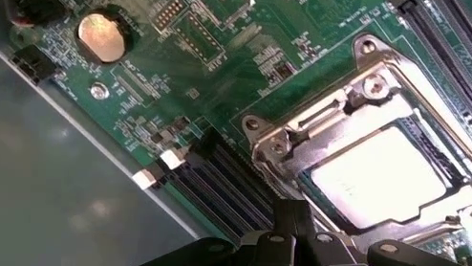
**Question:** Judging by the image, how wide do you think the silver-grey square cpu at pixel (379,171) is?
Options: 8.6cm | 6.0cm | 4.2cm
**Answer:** 4.2cm

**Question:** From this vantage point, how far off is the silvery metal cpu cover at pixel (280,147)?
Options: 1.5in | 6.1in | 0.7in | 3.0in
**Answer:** 6.1in

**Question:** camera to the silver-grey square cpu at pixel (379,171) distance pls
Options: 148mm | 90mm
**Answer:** 148mm

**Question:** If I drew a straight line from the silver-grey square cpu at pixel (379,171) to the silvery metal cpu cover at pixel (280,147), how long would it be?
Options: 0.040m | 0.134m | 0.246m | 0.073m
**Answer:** 0.040m

